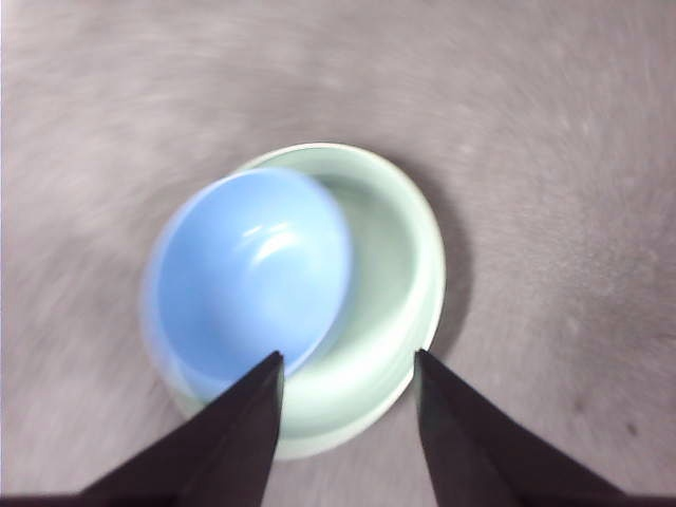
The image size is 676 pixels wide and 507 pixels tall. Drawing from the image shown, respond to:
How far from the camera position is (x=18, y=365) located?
1.330 ft

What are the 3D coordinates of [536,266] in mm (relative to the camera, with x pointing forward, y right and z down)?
(267, 106, 8)

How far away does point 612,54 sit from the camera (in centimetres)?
29.1

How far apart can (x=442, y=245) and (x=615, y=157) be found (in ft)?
0.353

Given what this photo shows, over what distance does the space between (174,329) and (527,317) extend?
20.8cm

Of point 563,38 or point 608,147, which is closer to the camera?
point 608,147

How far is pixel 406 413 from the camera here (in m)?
0.271

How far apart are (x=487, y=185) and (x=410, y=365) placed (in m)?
0.121

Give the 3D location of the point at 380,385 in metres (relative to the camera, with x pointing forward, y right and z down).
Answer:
(0.270, 0.019, 0.076)

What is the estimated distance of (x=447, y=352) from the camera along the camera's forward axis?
0.272 m

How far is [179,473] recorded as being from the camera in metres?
0.071

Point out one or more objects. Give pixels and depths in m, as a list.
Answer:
- bowl [248, 275]: 0.330 m
- plate [396, 275]: 0.292 m

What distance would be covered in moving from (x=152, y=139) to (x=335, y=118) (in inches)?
7.16

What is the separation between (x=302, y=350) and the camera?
299mm

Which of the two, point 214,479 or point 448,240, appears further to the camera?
point 448,240

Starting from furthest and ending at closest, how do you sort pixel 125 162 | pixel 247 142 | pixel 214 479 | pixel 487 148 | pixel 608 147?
pixel 125 162 > pixel 247 142 > pixel 487 148 > pixel 608 147 > pixel 214 479

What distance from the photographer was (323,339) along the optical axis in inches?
9.63

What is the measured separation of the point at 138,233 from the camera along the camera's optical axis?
1.314 feet
